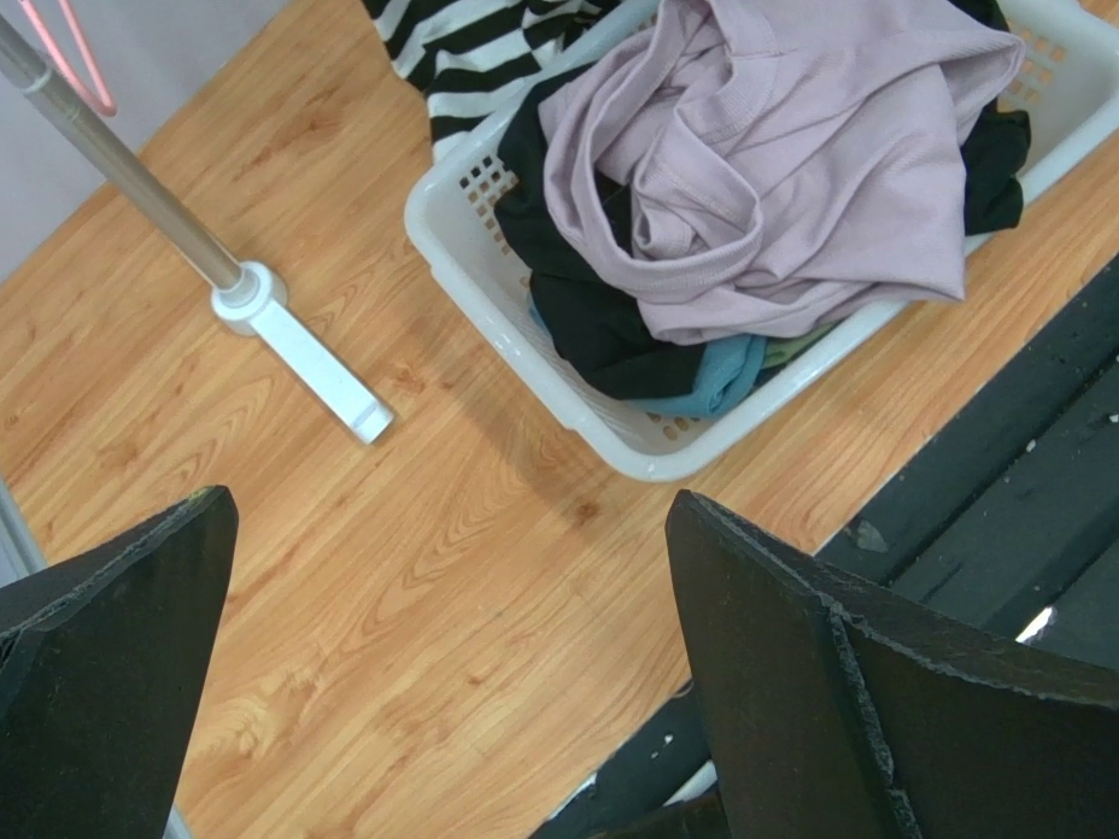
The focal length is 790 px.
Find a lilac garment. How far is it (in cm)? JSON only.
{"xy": [778, 113], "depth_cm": 40.1}
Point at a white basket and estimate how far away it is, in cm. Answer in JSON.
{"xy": [1084, 81], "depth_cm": 41.4}
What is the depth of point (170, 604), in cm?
11.5
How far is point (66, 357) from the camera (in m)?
0.722
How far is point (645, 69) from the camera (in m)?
0.420
